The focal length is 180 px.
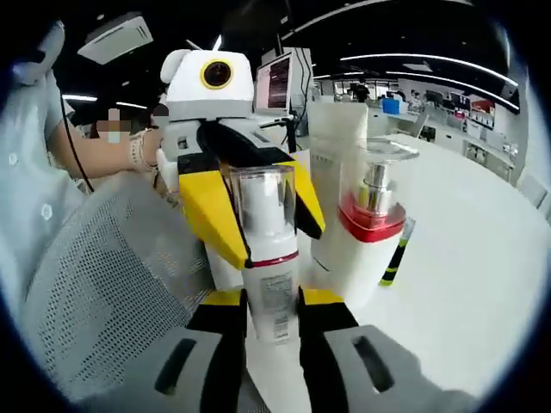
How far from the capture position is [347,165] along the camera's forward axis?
11.2 cm

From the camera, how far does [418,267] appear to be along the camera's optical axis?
17.6 cm

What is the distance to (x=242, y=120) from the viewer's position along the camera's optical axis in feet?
0.491

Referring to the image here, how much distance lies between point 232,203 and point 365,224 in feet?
0.225

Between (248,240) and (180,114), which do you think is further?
(180,114)

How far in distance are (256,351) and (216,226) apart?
150 millimetres

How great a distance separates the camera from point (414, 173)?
39.6cm

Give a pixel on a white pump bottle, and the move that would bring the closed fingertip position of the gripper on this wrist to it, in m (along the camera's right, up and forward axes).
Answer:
(366,231), offset (0.038, 0.042, -0.040)

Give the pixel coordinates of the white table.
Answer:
[469,257]

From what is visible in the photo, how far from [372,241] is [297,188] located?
5.2 centimetres

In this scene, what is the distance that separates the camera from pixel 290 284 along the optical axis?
0.278 feet

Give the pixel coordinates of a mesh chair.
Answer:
(100, 283)

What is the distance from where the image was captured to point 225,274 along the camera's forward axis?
223 mm

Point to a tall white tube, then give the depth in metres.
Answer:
(331, 142), 0.118 metres

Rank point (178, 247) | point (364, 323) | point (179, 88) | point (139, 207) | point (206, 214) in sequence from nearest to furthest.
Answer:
1. point (206, 214)
2. point (179, 88)
3. point (364, 323)
4. point (139, 207)
5. point (178, 247)

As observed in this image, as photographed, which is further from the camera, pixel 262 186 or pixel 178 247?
pixel 178 247

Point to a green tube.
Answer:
[397, 255]

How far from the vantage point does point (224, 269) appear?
231 mm

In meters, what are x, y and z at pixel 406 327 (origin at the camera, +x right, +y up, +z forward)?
(0.140, -0.127, 0.119)

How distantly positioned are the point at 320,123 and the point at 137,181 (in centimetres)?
25.4

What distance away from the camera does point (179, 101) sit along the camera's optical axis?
11.1 centimetres

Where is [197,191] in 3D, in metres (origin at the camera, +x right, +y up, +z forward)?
(-0.033, 0.007, 0.073)
